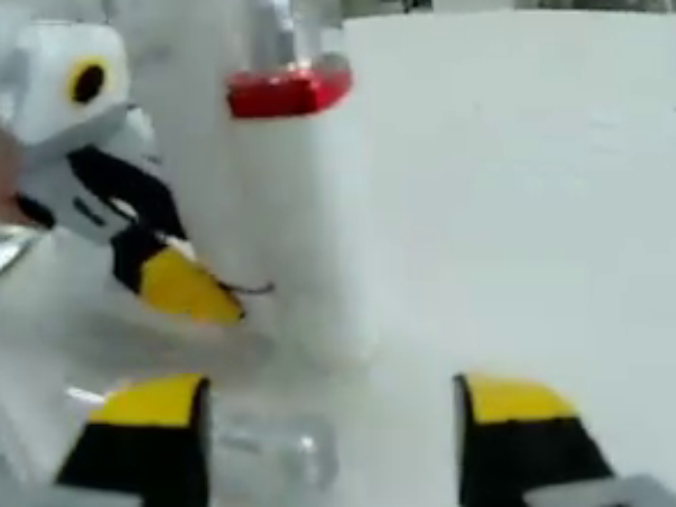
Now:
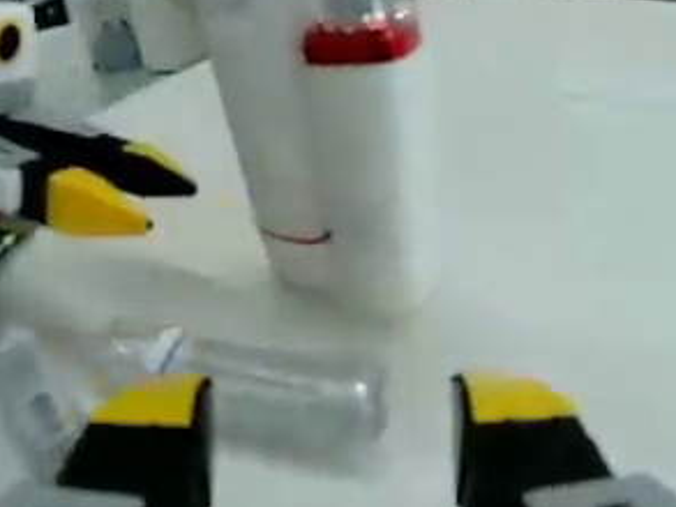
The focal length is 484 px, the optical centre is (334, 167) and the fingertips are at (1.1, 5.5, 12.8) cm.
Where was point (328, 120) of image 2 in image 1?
[258, 172]
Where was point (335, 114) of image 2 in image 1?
[264, 165]
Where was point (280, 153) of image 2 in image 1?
[216, 204]
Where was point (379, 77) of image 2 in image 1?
[306, 127]
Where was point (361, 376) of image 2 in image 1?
[307, 430]
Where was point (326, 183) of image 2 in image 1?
[262, 234]
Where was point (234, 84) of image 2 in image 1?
[166, 134]
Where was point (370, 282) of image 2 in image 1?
[314, 333]
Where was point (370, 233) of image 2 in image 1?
[310, 284]
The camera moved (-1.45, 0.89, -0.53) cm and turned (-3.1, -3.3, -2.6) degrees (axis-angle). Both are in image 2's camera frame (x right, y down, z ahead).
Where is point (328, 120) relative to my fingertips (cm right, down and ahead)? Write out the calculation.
Match in image 1: (258, 172)
Lens distortion: small
With the camera's turn undone = (258, 172) rotated by (3.1, 3.3, 2.6) degrees = (287, 143)
Parallax in x = 287 - 328 = -41 px
Pixels from centre = 287 - 334 = -47 px
Depth = (focal length · move right - pixels from centre · move ahead) / parallax = (484 · (-1.45) - (-47) · (-0.53)) / (-41) = (-701.8 - 24.91) / (-41) = -726.71 / (-41) = 17.7 cm
Right of the camera = (x - centre x) · depth / focal length = (328 - 334) · 17.7 / 484 = -0.2 cm
Down from the camera = (y - centre y) · depth / focal length = (120 - 167) · 17.7 / 484 = -1.7 cm
Offset = (right, down, depth) - fingertips = (-0.2, -1.7, 17.7) - (1.1, 5.5, 12.8) = (-1.3, -7.2, 4.9) cm
Is that point where the fingertips would close? no
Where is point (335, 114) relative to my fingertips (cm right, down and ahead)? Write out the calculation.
Match in image 1: (264, 165)
Lens distortion: small
With the camera's turn undone = (264, 165) rotated by (3.1, 3.3, 2.6) degrees = (293, 136)
Parallax in x = 293 - 335 = -42 px
Pixels from centre = 293 - 334 = -41 px
Depth = (focal length · move right - pixels from centre · move ahead) / parallax = (484 · (-1.45) - (-41) · (-0.53)) / (-42) = (-701.8 - 21.73) / (-42) = -723.53 / (-42) = 17.2 cm
Right of the camera = (x - centre x) · depth / focal length = (335 - 334) · 17.2 / 484 = 0.0 cm
Down from the camera = (y - centre y) · depth / focal length = (114 - 167) · 17.2 / 484 = -1.9 cm
Offset = (right, down, depth) - fingertips = (0.0, -1.9, 17.2) - (1.1, 5.5, 12.8) = (-1.1, -7.4, 4.4) cm
Is that point where the fingertips would close? no
